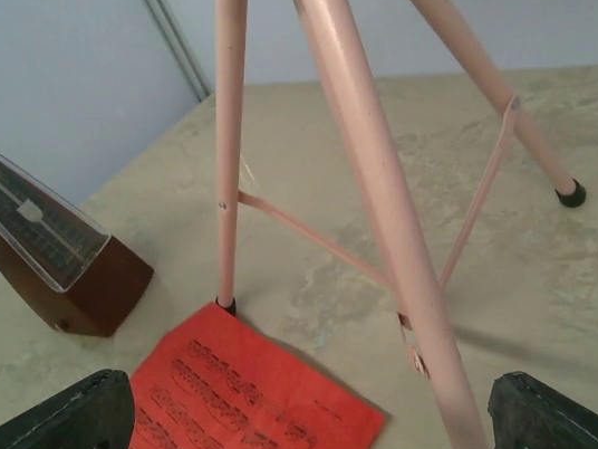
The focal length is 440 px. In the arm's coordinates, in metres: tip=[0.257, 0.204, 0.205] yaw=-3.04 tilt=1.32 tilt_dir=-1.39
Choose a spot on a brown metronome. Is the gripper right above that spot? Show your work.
Brown metronome: pixel (46, 252)
Going straight down, the gripper lands: below the image
Offset right in the image ≈ -0.290 m
Offset up in the image ≈ 0.245 m
Image right, in the arm's axes = (cos(yaw), sin(yaw)) = (cos(-3.04), sin(-3.04)) = (-0.995, -0.101)
Image up, in the arm's axes = (-sin(yaw), cos(yaw)) = (0.101, -0.995)
Move = offset right × image right + offset up × image up = -0.290 × (-0.995, -0.101) + 0.245 × (0.101, -0.995) = (0.313, -0.214) m
New position = tip + move = (0.257, 0.204) + (0.313, -0.214) = (0.570, -0.010) m
Distance to move = √(0.313² + (-0.214)²) = 0.379 m
Lined up (within 0.02 m)? 0.379 ≥ 0.02, so no
